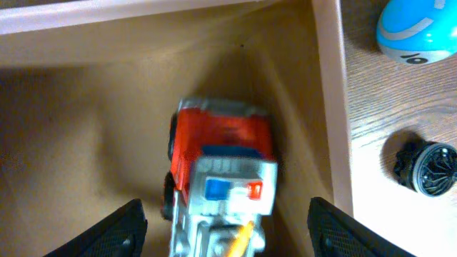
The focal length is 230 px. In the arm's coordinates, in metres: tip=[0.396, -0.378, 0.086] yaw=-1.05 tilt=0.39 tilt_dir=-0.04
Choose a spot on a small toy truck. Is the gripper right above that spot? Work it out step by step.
Small toy truck: at (219, 189)
Going straight down, the gripper lands at: (221, 198)
Error right in the picture: about -0.001 m
Error up in the picture: about 0.005 m
Picture right, in the arm's axes = (cos(yaw), sin(yaw)) = (cos(-1.05), sin(-1.05)) = (0.498, -0.867)
Picture up, in the arm's axes = (-sin(yaw), cos(yaw)) = (0.867, 0.498)
Move = error right * picture right + error up * picture up = -0.001 * (0.498, -0.867) + 0.005 * (0.867, 0.498) = (0.004, 0.003) m
Goal = tip + move = (0.396, -0.378) + (0.004, 0.003) = (0.400, -0.375) m
Length of the move = sqrt(0.004^2 + 0.003^2) = 0.005 m
Lined up (within 0.02 m)? 0.005 < 0.02, so yes
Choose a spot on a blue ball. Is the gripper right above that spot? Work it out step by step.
Blue ball: at (416, 31)
Going straight down, the gripper lands at: (221, 198)
Error right in the picture: about 0.142 m
Error up in the picture: about 0.094 m
Picture right, in the arm's axes = (cos(yaw), sin(yaw)) = (cos(-1.05), sin(-1.05)) = (0.498, -0.867)
Picture up, in the arm's axes = (-sin(yaw), cos(yaw)) = (0.867, 0.498)
Move = error right * picture right + error up * picture up = 0.142 * (0.498, -0.867) + 0.094 * (0.867, 0.498) = (0.152, -0.076) m
Goal = tip + move = (0.396, -0.378) + (0.152, -0.076) = (0.548, -0.454) m
Length of the move = sqrt(0.152^2 + (-0.076)^2) = 0.170 m
Lined up (within 0.02 m)? 0.170 >= 0.02, so no
